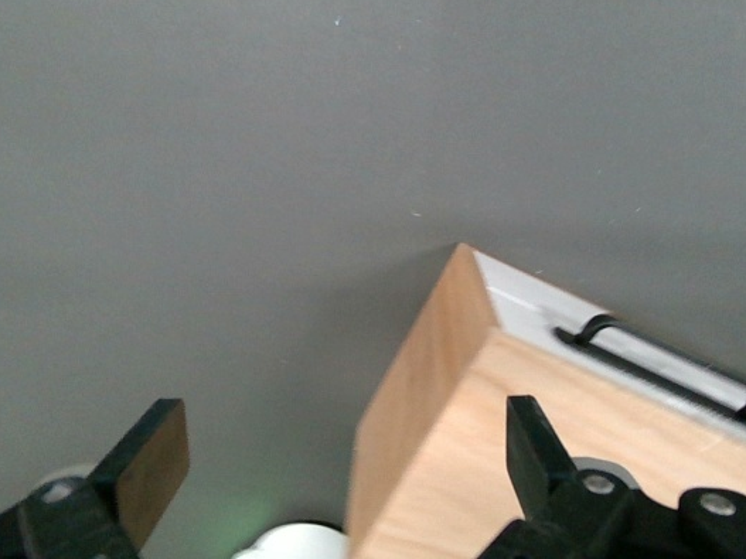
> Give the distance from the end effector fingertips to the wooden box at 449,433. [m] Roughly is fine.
Roughly 0.26 metres.
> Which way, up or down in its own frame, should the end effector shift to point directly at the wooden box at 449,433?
Down.
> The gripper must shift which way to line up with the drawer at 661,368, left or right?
Right.
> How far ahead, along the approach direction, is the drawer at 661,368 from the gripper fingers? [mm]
Roughly 274 millimetres.
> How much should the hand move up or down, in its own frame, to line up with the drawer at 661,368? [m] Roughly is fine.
Down by 0.08 metres.
